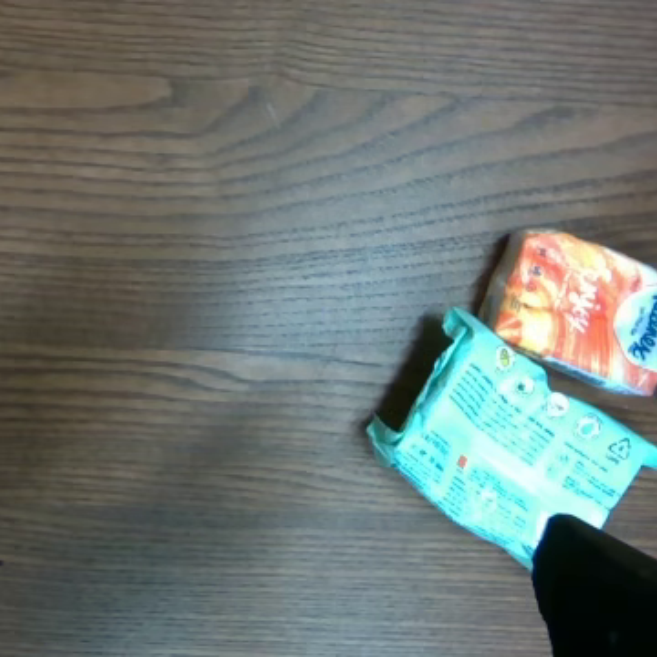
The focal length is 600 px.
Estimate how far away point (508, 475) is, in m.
0.251
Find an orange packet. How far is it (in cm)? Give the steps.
Location: (583, 303)
Edges: (560, 368), (609, 250)
Apparent span = √((609 − 560)² + (368 − 250)²) = 128 px
Actual span ≈ 5.4 cm
Depth = focal length × actual span / apparent span = 600 × 5.4 / 128 = 25.3 cm
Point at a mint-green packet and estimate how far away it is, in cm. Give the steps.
Location: (510, 453)
Edges: (458, 523), (552, 391)
Apparent span = √((552 − 458)² + (523 − 391)²) = 162 px
Actual span ≈ 6.9 cm
Depth = focal length × actual span / apparent span = 600 × 6.9 / 162 = 25.6 cm
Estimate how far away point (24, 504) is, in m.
0.263
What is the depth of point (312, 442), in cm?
26.9
